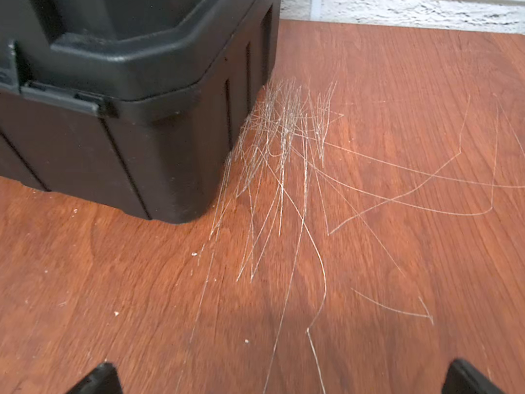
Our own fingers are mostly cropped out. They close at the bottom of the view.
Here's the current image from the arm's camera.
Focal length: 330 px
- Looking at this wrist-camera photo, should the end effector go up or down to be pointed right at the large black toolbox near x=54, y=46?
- Up
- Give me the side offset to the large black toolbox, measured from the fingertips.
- 79 mm to the left
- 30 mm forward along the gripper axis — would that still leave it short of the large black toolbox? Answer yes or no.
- Yes
